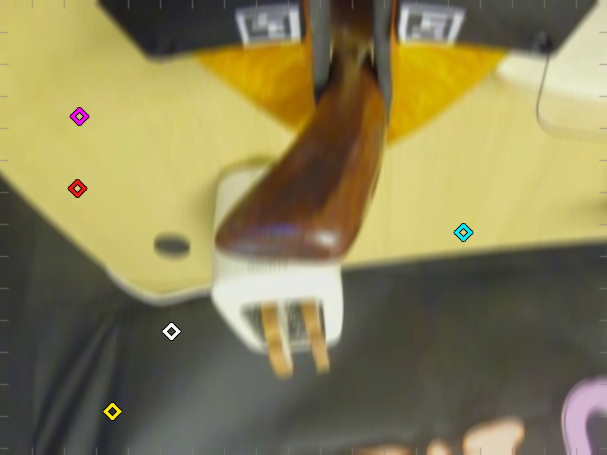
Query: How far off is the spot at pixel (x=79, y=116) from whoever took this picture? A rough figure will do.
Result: 32 centimetres.
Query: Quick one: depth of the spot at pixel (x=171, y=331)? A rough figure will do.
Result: 64 centimetres.
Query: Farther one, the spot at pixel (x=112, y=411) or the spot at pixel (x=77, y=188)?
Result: The spot at pixel (x=112, y=411).
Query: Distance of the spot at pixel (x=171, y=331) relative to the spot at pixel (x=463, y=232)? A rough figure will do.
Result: 56 centimetres.
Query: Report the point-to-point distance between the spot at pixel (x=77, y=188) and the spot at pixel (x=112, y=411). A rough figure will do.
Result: 47 centimetres.
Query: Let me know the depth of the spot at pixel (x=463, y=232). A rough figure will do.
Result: 55 centimetres.
